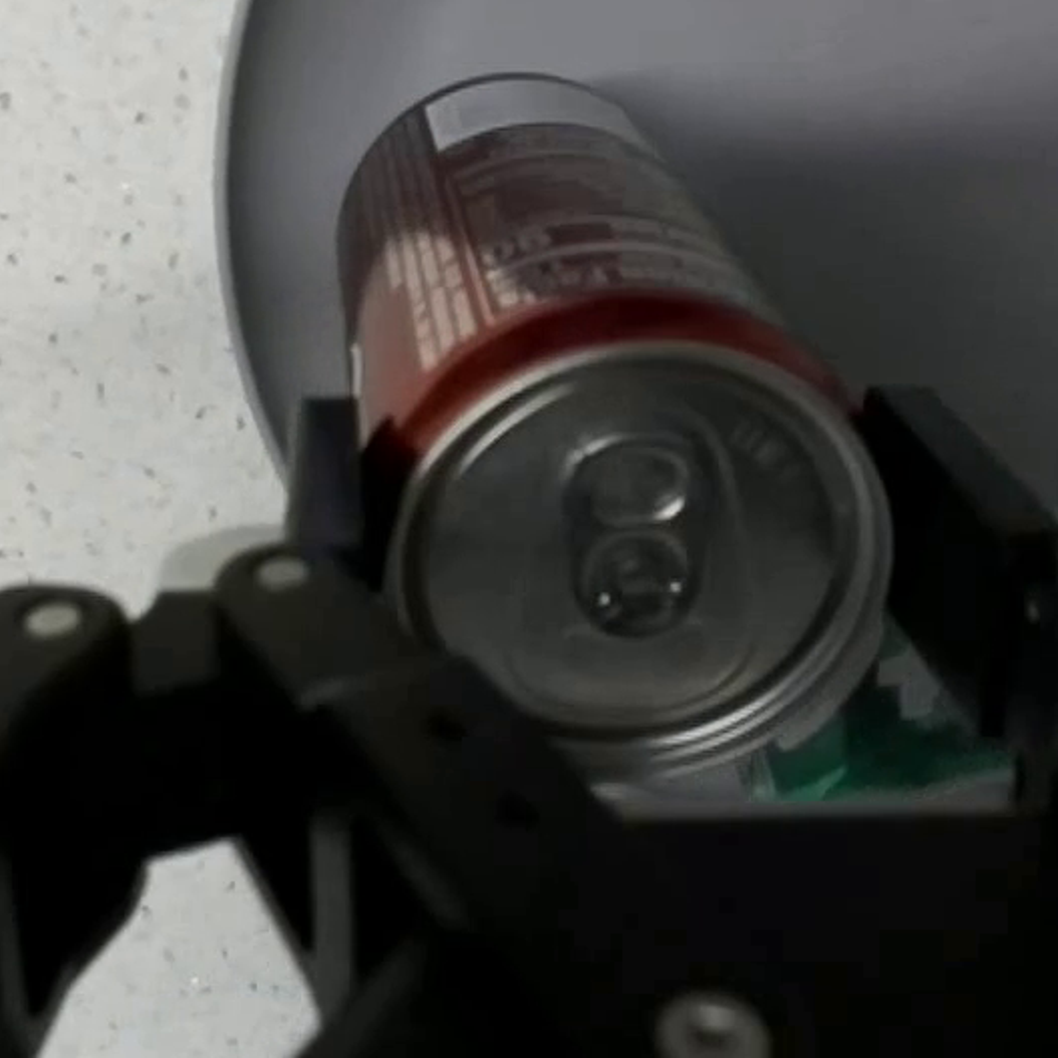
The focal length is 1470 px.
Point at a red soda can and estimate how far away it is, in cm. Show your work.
Position in the image: (623, 472)
Edges: (393, 509), (793, 338)
Apparent span = √((793 - 393)² + (509 - 338)²) = 435 px
Real span ≈ 4.4 cm
Depth = focal length × real span / apparent span = 1470 × 4.4 / 435 = 14.9 cm
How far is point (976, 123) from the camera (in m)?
0.26
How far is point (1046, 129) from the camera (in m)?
0.26
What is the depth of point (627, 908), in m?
0.08
